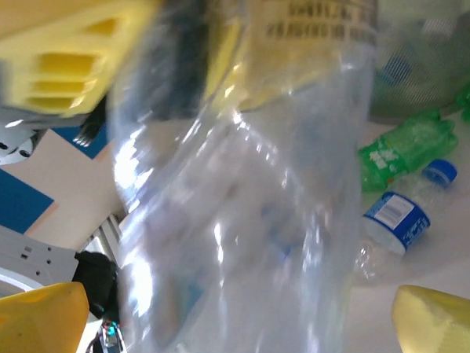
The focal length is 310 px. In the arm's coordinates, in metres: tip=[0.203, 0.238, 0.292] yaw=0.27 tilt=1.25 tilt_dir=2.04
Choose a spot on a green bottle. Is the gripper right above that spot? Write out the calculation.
Green bottle: at (424, 137)
Where the gripper would land: below the picture
Gap right in the picture ≈ 0.114 m
Gap up in the picture ≈ 0.247 m
Picture right, in the arm's axes = (cos(yaw), sin(yaw)) = (cos(0.27), sin(0.27)) = (0.964, 0.267)
Picture up, in the arm's axes = (-sin(yaw), cos(yaw)) = (-0.267, 0.964)
Move = gap right × picture right + gap up × picture up = 0.114 × (0.964, 0.267) + 0.247 × (-0.267, 0.964) = (0.044, 0.269) m
Target = tip + move = (0.203, 0.238) + (0.044, 0.269) = (0.247, 0.507) m
Length of the move = √(0.044² + 0.269²) = 0.273 m
Lined up (within 0.02 m)? 0.273 ≥ 0.02, so no
